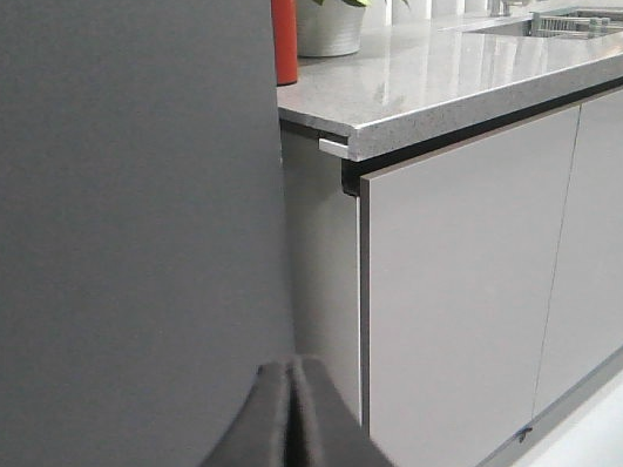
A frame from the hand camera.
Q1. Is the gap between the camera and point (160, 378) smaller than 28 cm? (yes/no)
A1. no

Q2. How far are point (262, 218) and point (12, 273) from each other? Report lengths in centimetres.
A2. Between point (262, 218) and point (12, 273), the distance is 24.2 cm.

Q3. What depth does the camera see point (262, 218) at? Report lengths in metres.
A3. From the viewpoint of this photo, point (262, 218) is 0.595 m away.

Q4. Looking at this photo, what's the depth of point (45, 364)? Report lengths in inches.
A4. The distance from the camera to point (45, 364) is 19.0 in.

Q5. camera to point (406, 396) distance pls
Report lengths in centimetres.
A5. Measured from the camera, point (406, 396) is 90.3 cm away.

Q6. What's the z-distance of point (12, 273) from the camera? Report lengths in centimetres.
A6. The distance from the camera to point (12, 273) is 44.2 cm.

